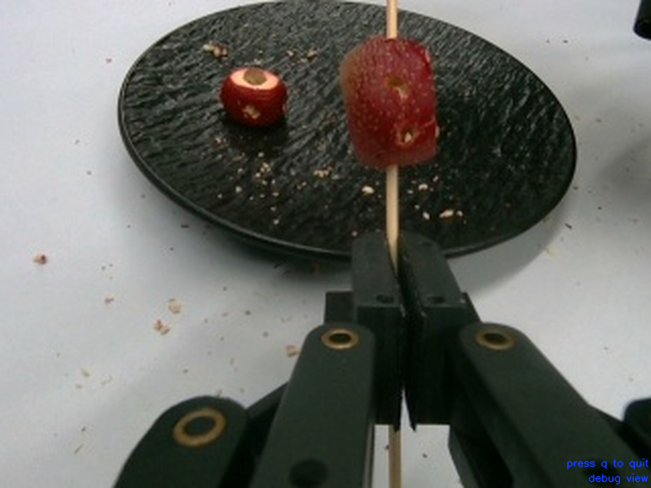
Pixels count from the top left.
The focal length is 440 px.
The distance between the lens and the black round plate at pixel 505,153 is 20.0 centimeters.
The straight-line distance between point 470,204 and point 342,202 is 5.1 centimeters.
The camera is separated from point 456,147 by 20.7 centimeters.
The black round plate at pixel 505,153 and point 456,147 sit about 2.2 centimeters from each other.
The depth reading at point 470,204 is 17.4 centimeters.
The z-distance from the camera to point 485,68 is 24.5 centimeters.
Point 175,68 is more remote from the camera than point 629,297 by 5.1 centimeters.
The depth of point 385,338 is 7.8 centimeters.
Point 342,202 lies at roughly 17.5 centimeters from the camera.
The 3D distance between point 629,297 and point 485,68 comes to 14.7 centimeters.
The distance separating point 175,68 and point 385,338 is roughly 19.4 centimeters.
